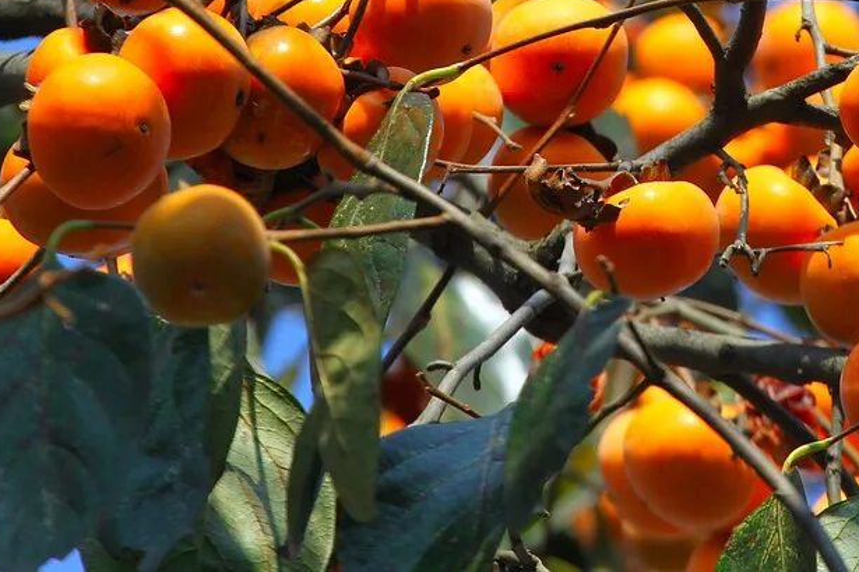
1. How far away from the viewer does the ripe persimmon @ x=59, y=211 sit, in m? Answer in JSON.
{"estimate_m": 1.30}
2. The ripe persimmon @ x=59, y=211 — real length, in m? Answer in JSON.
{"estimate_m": 0.06}
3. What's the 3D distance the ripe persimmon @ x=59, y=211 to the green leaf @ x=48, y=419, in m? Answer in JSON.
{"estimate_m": 0.16}
